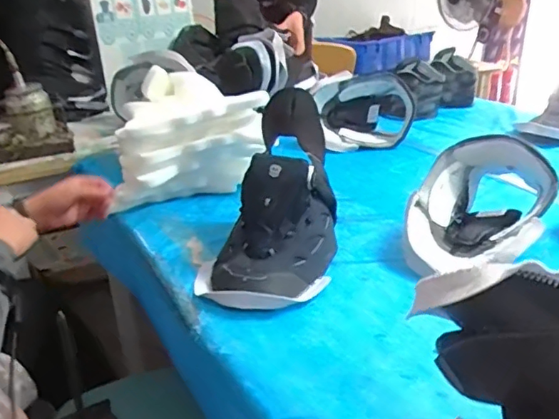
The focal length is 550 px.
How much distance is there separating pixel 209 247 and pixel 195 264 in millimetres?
73

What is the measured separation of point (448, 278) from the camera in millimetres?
394

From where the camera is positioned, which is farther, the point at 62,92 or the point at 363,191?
the point at 62,92

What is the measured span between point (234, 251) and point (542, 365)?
491 mm

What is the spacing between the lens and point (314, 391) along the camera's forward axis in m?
0.594

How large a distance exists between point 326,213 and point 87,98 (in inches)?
49.39

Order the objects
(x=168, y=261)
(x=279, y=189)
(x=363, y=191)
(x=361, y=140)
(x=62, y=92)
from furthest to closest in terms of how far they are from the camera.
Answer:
(x=62, y=92), (x=361, y=140), (x=363, y=191), (x=168, y=261), (x=279, y=189)

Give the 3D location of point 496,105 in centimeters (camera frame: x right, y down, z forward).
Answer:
(61.8, -29.6, 156.9)

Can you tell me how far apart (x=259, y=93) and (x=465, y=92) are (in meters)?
0.747

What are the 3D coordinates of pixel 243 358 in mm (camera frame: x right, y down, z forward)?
(-43, 177, 651)

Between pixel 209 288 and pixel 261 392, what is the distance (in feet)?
0.708

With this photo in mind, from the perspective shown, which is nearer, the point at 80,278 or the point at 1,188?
the point at 1,188

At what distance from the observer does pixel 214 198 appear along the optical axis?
1.103 meters

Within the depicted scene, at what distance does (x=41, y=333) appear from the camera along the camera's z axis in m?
1.052

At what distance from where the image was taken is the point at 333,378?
0.608 metres

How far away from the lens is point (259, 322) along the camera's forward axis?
0.702 metres

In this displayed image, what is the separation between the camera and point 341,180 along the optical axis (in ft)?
3.763

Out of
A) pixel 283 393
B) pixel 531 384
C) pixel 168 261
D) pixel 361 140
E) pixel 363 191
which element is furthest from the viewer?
pixel 361 140

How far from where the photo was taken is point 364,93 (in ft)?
4.294

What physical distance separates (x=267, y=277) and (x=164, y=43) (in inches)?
49.83

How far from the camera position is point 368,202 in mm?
1055

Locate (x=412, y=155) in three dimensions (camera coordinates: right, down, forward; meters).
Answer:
(0.305, -0.123, 1.263)
